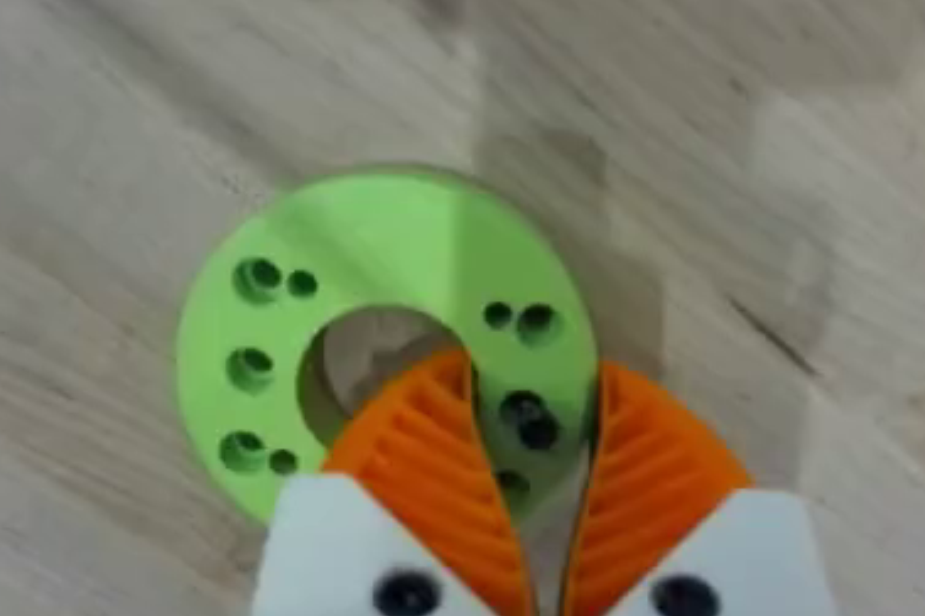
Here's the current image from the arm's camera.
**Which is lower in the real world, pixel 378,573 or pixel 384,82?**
Pixel 384,82

